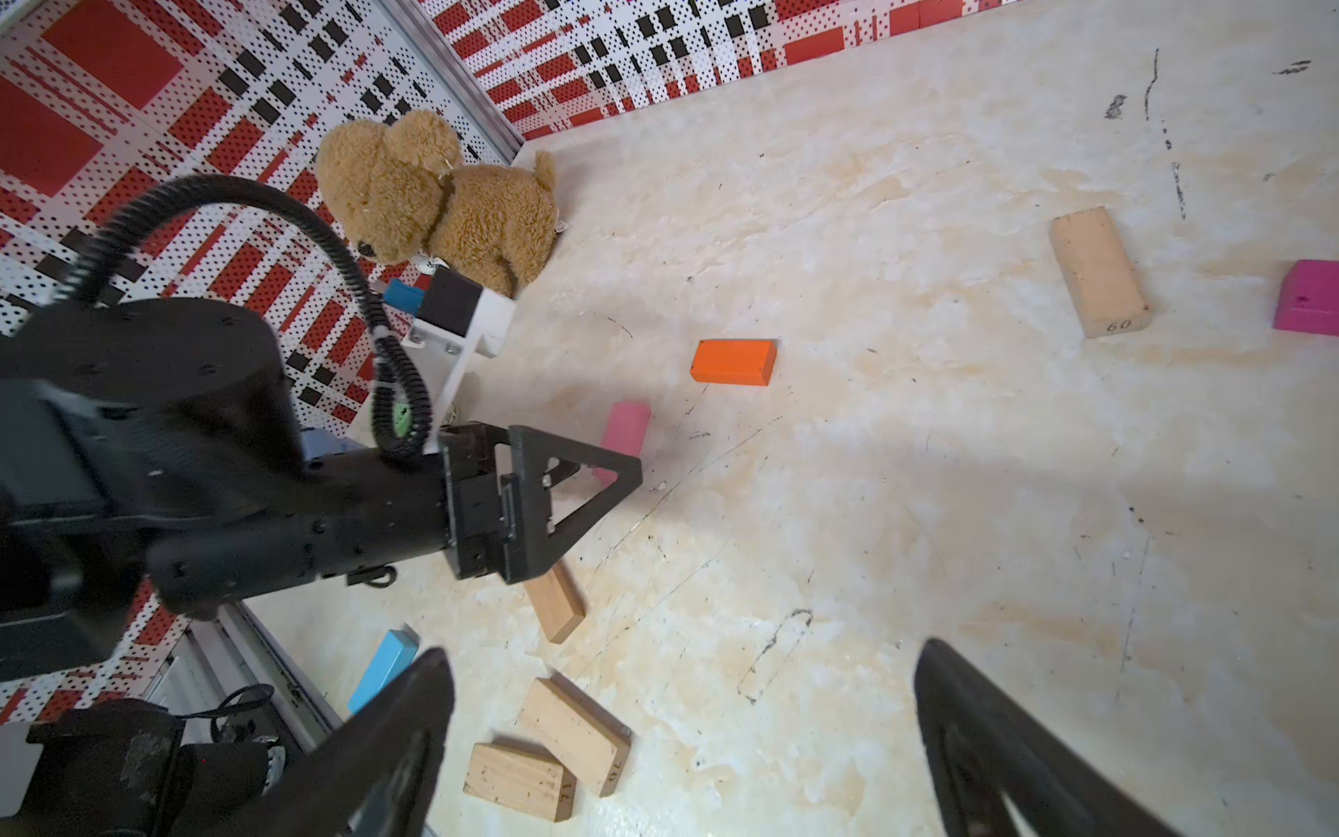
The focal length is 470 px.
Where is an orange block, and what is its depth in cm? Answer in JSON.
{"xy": [732, 361], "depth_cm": 34.9}
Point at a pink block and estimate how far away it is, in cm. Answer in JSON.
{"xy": [630, 416], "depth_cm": 39.0}
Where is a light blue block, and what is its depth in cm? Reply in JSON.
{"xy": [397, 649], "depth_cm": 37.6}
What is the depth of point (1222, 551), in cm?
19.9
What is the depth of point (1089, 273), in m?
0.261
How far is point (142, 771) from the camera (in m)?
0.302
